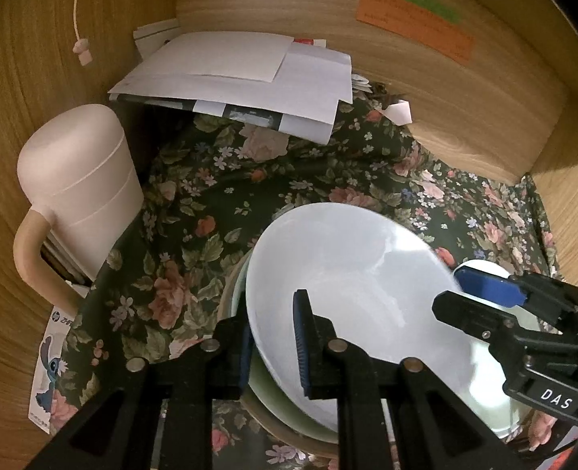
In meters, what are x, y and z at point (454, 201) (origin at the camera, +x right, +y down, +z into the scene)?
(0.265, -0.053, 0.329)

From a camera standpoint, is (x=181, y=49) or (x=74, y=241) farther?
(x=181, y=49)

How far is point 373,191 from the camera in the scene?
298 mm

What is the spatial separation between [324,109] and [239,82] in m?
0.072

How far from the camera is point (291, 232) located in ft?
0.438

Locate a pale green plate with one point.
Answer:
(276,399)

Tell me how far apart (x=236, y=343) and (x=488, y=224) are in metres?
0.428

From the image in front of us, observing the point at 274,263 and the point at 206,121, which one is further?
the point at 206,121

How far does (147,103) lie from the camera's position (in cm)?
16.4

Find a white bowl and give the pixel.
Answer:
(356,290)

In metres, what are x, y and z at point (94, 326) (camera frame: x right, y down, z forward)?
(-0.119, 0.057, 0.109)

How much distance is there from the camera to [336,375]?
0.219 feet

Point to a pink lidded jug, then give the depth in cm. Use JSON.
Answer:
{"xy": [82, 201], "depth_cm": 10.2}

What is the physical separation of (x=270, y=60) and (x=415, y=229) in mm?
244

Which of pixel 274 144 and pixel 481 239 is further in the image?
pixel 481 239

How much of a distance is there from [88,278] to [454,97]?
561 millimetres

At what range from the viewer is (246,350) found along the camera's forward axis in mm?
79

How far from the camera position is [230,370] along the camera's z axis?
0.227ft

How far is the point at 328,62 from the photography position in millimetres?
194

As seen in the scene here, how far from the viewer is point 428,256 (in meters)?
0.147
